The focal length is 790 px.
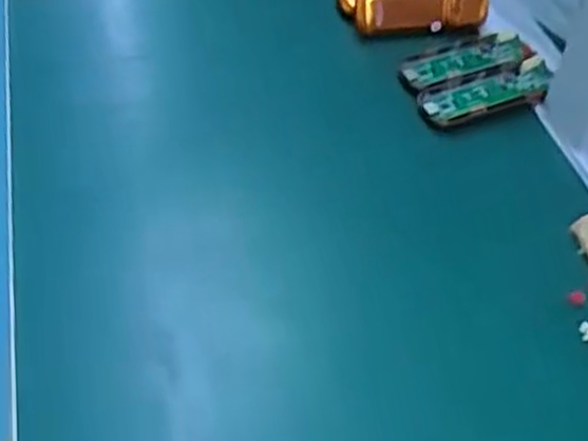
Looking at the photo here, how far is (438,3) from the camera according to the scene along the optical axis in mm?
500

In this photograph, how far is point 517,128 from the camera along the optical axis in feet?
1.470

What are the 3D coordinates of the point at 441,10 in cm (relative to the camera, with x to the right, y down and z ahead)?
(9.2, -13.2, 50.1)

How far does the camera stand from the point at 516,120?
1.485ft

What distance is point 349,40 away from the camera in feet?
1.647

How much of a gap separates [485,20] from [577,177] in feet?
0.449

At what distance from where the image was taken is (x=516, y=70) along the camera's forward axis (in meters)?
0.472

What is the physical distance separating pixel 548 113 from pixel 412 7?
0.107 metres

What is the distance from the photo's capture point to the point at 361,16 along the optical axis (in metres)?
0.501

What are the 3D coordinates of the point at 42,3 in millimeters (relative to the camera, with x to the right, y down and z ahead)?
(-221, -191, 669)

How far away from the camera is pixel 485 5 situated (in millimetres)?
514

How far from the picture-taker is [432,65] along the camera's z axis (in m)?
0.475

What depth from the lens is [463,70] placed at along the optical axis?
473 millimetres

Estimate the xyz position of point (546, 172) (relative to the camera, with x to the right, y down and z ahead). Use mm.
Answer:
(129, -26, 428)
